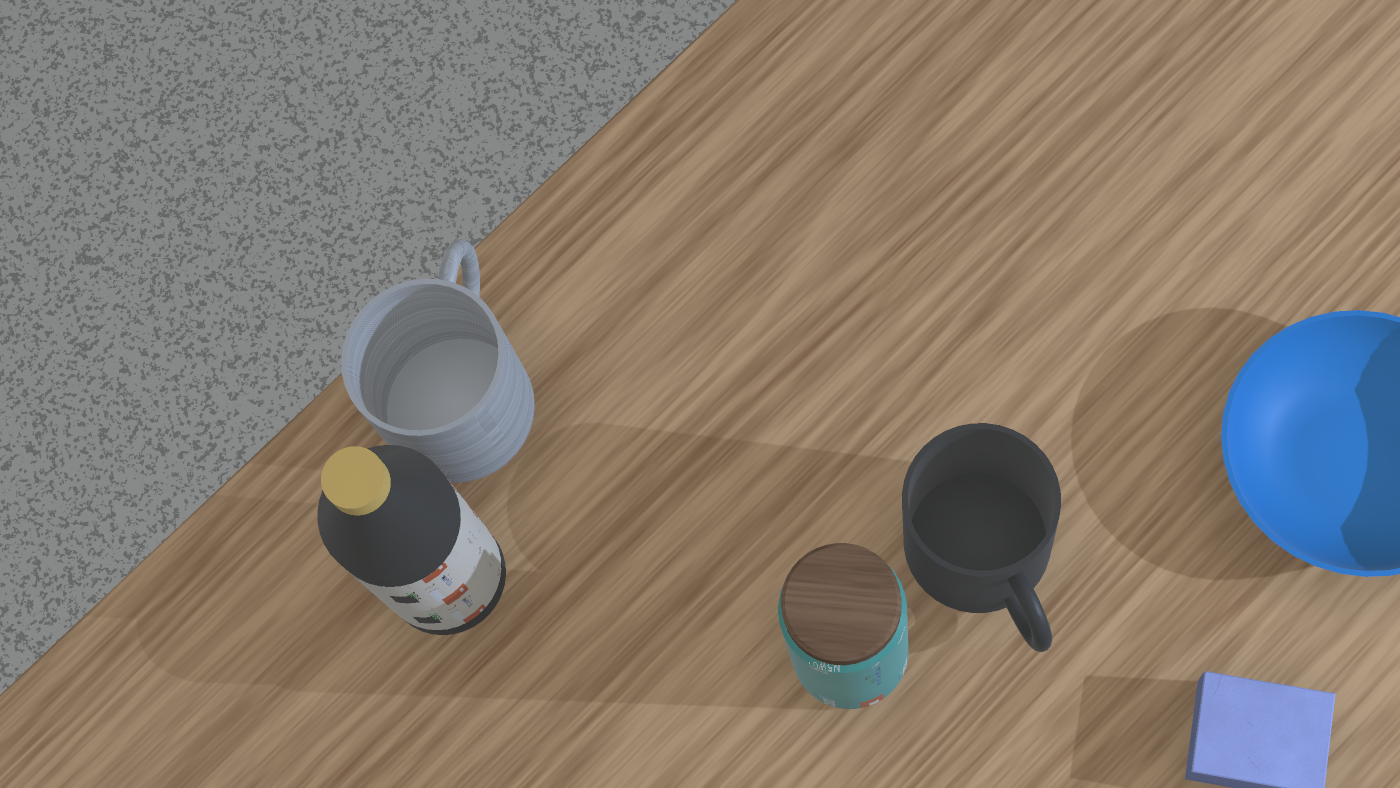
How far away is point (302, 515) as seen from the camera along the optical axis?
1248 mm

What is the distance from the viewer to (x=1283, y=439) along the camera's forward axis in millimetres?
1201

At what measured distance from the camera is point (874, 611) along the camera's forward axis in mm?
1062

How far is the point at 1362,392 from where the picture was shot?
1.205m

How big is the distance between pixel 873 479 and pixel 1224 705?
22.4 centimetres

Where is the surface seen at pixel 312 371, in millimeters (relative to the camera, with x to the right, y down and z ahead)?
(-354, -21, 2025)

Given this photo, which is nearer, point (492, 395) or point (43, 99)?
point (492, 395)

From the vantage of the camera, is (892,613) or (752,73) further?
(752,73)

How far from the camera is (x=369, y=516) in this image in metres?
1.047

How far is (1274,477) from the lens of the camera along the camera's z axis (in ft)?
3.917

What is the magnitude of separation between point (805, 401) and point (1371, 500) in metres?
0.310

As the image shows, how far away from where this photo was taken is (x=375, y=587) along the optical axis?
1107 mm

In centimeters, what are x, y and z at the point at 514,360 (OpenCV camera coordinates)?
(-10.0, -1.8, 119.6)

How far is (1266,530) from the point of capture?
115.2cm

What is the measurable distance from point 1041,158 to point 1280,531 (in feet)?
0.836

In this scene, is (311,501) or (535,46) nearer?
(311,501)

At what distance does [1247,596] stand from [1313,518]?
0.055 metres
